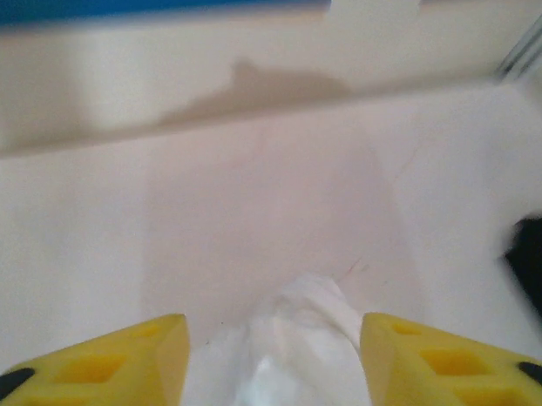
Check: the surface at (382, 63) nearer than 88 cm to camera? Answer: Yes.
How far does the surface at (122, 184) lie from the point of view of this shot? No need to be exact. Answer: It's roughly 36 cm from the lens.
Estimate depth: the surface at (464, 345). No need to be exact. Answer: About 7 cm.
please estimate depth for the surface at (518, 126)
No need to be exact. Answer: Depth: 49 cm.
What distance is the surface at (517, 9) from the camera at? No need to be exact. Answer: Roughly 47 cm from the viewpoint.
